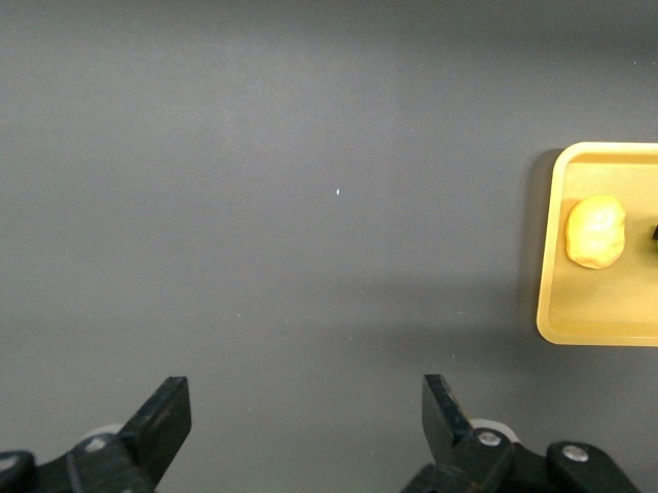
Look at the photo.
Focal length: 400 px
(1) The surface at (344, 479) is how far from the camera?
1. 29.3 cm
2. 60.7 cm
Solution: 2
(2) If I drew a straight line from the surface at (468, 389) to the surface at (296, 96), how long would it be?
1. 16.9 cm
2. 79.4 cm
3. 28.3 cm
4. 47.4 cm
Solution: 4
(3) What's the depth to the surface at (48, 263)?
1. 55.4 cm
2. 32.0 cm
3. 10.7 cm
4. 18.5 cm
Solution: 1
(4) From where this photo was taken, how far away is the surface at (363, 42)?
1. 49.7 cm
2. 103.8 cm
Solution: 1
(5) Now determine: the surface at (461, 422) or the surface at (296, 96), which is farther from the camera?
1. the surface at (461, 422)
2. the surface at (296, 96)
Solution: 2
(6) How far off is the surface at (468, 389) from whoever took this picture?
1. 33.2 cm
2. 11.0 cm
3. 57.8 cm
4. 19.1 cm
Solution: 3
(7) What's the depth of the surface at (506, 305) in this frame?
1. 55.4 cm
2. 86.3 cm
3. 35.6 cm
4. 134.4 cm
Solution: 1
